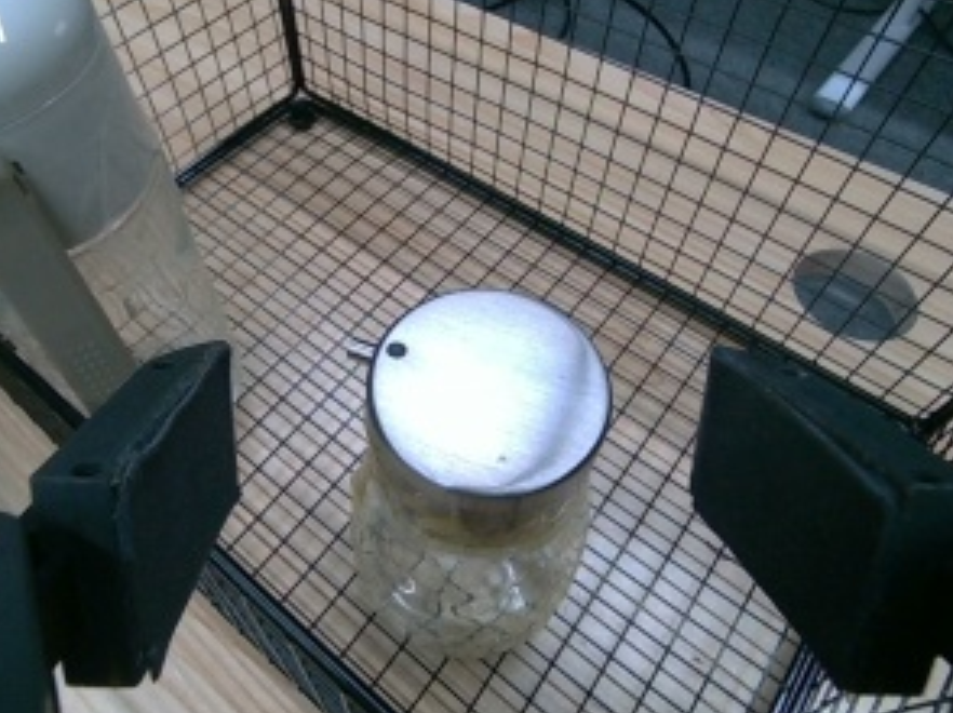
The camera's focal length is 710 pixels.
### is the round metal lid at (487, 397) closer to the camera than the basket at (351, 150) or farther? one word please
closer

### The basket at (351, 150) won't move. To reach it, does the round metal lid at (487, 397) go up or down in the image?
up

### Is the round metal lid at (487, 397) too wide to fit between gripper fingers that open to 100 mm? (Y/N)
N

